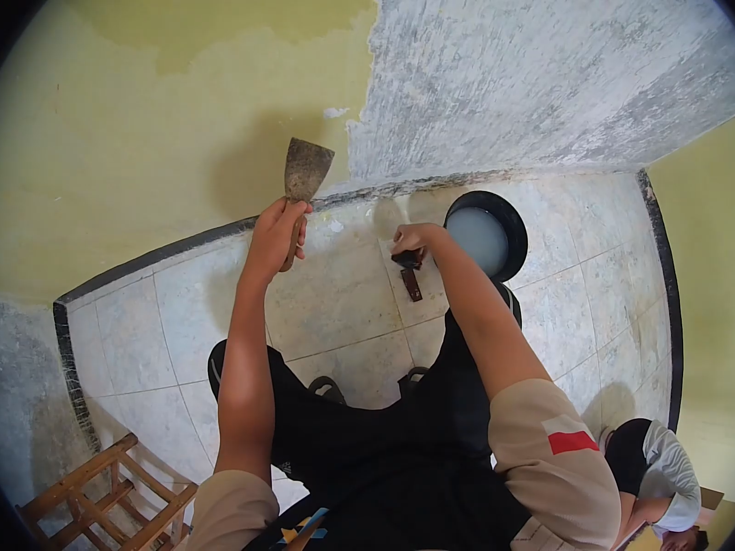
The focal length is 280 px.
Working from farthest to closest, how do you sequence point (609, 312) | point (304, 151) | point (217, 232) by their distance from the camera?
1. point (609, 312)
2. point (217, 232)
3. point (304, 151)

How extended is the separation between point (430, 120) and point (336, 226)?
1.479 ft

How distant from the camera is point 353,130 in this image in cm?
47.5

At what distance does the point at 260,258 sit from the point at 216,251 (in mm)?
575

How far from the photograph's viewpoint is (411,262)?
2.202ft

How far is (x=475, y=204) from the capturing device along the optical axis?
0.688m

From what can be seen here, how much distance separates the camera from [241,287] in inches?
14.09

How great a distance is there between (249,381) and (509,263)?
0.649 metres

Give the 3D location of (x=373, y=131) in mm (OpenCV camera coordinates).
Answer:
(10, -279, 494)

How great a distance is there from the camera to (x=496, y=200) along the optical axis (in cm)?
66.2

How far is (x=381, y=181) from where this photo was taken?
2.468 ft

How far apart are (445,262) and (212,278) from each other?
28.21 inches

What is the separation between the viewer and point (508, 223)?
2.232 feet

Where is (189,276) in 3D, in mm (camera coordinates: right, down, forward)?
(-591, 2, 800)

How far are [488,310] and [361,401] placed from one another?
583 millimetres

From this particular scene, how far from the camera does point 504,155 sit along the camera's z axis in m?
0.708

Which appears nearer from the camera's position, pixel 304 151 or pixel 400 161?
pixel 304 151

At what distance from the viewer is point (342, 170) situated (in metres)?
0.631

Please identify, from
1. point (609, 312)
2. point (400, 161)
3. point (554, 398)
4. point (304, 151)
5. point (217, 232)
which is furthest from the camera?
point (609, 312)

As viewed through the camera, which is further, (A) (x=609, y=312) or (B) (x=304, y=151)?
(A) (x=609, y=312)

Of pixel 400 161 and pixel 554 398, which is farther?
pixel 400 161

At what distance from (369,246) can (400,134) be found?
1.270 feet

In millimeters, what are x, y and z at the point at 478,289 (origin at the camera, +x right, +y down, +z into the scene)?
(160, 20, 386)
